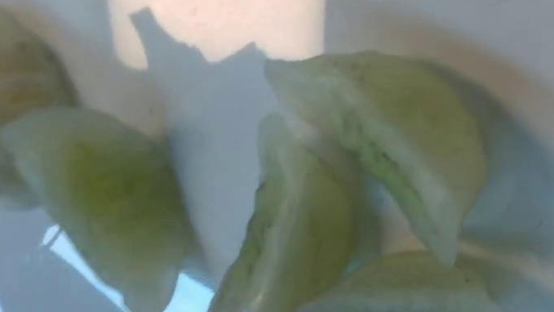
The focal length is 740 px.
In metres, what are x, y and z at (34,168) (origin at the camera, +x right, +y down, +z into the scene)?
(-0.058, 0.003, 0.188)

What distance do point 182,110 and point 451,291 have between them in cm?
8.2

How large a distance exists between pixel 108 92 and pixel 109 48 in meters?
0.01

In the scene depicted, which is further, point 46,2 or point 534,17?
point 46,2

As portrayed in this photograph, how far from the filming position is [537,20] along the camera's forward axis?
146 mm

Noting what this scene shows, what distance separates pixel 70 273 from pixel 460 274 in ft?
0.38

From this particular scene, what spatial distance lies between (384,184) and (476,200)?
0.02 meters

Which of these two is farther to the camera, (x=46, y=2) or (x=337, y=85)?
(x=46, y=2)

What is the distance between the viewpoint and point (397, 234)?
17.2 cm

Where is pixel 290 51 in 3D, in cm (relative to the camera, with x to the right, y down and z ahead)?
(0.3, -2.4, 17.5)

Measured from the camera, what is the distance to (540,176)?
154mm

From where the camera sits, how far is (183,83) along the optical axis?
0.627 feet

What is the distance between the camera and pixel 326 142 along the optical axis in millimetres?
174

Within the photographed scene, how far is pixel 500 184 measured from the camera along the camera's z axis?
159 millimetres

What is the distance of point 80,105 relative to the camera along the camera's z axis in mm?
208

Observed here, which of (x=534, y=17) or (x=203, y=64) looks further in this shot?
(x=203, y=64)

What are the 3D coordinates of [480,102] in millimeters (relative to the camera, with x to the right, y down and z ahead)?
(44, -12, 157)

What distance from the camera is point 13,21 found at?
8.37 inches

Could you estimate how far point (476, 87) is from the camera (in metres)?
0.16

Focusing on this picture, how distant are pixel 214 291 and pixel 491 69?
0.300 feet
